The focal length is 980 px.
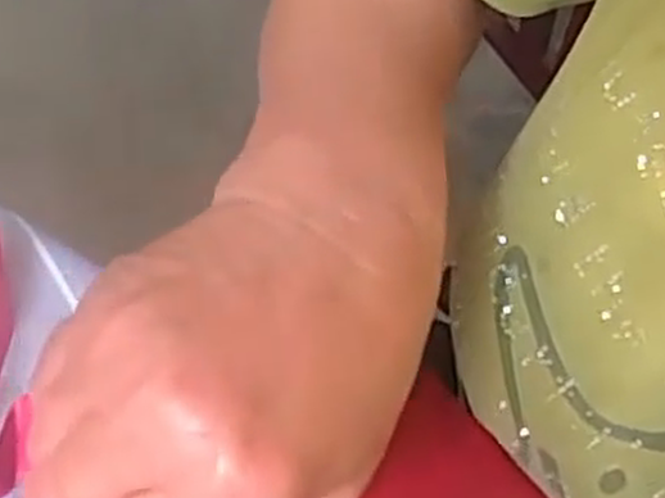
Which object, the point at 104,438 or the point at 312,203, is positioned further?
the point at 312,203

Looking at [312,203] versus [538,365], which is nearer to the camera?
[312,203]

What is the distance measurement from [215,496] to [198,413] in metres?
0.02

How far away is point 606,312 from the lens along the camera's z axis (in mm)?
270

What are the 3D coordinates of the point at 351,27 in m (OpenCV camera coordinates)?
(0.006, -0.072, 0.312)

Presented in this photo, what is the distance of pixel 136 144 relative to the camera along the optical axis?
162.3 centimetres

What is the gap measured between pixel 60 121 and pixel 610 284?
1438mm

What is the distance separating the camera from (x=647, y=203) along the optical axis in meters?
0.26

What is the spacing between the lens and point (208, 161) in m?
1.62

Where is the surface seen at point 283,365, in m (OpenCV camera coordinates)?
(-0.011, 0.025, 0.217)

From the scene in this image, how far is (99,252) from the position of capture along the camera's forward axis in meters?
1.55

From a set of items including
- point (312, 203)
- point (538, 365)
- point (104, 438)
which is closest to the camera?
point (104, 438)

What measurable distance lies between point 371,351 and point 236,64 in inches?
57.14

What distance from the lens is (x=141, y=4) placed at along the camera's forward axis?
163.0cm

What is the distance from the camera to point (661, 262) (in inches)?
10.09

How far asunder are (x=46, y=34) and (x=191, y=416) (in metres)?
1.53

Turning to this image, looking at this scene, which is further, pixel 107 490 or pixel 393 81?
pixel 393 81

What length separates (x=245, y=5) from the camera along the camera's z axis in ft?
5.39

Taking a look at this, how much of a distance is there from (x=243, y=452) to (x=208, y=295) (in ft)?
0.12

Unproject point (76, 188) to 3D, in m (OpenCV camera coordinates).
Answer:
(-0.422, -0.100, 1.577)

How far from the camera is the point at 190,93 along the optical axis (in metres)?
1.64

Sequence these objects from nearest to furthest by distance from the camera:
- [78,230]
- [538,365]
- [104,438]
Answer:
[104,438] < [538,365] < [78,230]

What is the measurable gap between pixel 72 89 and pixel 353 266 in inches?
57.28
